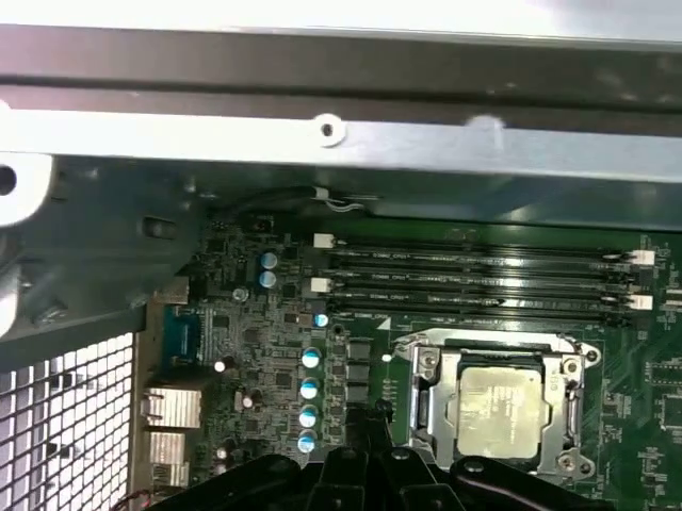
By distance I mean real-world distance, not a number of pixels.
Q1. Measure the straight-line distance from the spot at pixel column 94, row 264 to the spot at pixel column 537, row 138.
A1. They're about 4.0 inches apart.

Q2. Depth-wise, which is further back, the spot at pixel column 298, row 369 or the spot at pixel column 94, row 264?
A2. The spot at pixel column 298, row 369 is more distant.

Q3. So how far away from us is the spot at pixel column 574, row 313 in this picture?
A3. It's 8.2 inches away.

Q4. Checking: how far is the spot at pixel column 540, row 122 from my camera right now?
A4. Somewhere near 2.4 inches.

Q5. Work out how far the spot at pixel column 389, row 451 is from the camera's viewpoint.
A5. About 4.3 inches from the camera.

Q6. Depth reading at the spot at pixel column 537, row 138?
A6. 2.4 inches.

